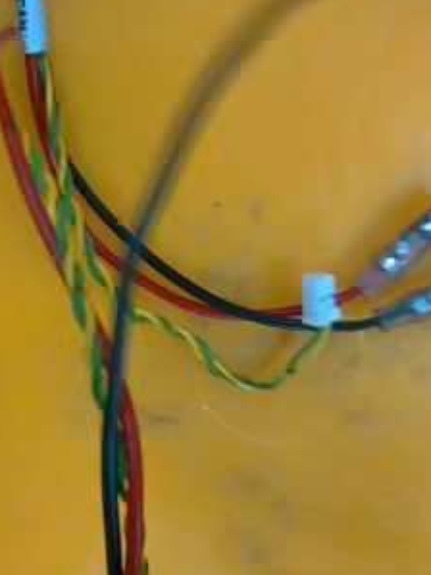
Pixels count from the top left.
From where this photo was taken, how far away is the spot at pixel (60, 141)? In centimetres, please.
12.6
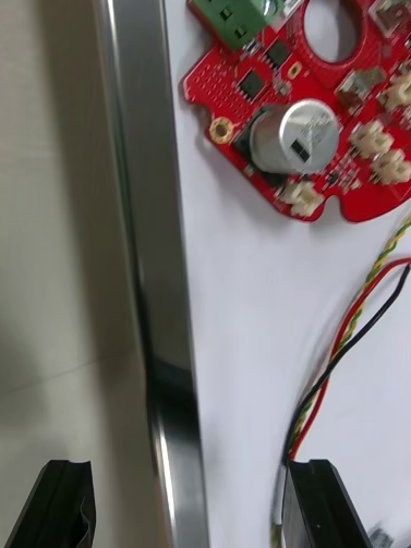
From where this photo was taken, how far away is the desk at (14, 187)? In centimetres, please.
9.4
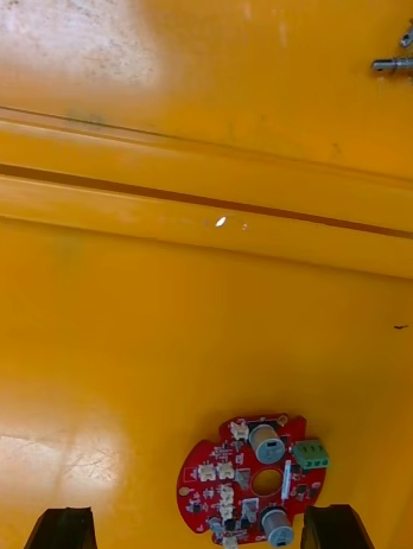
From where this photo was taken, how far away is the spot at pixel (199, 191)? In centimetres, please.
18.0
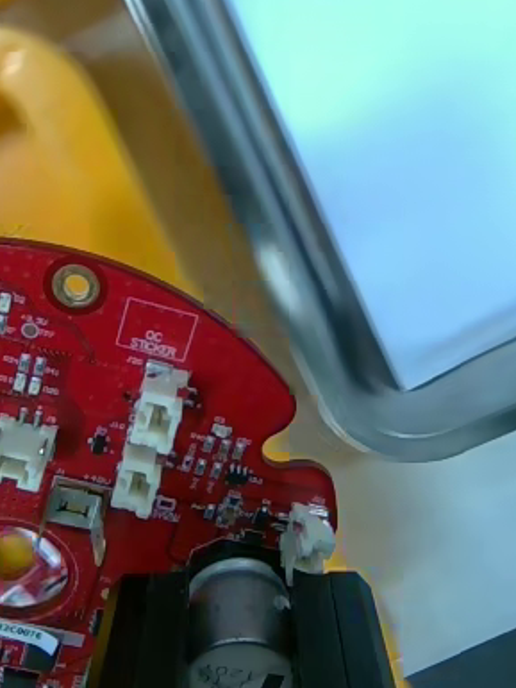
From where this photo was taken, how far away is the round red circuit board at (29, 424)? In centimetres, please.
11.0
